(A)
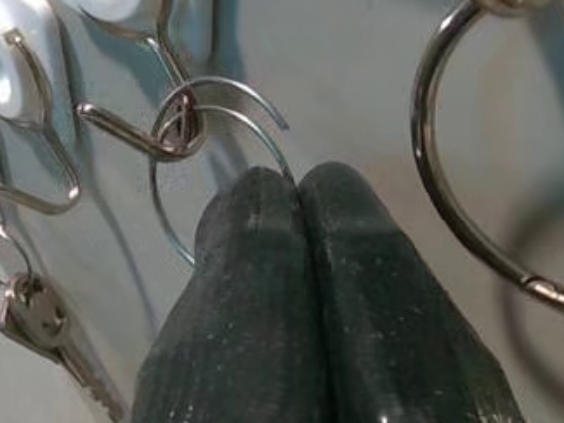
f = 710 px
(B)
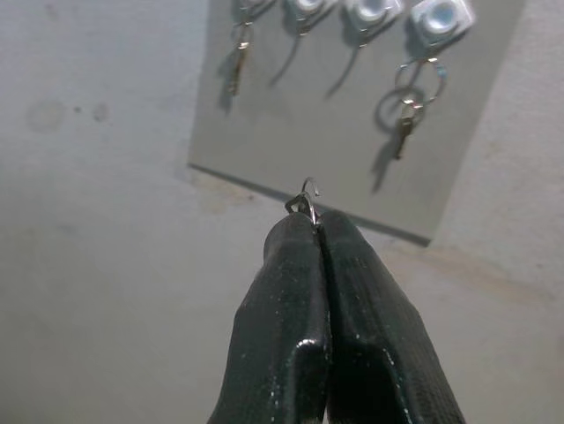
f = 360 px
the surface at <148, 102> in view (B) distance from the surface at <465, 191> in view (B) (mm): 346
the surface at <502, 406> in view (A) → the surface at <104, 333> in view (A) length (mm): 163
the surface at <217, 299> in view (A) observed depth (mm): 68
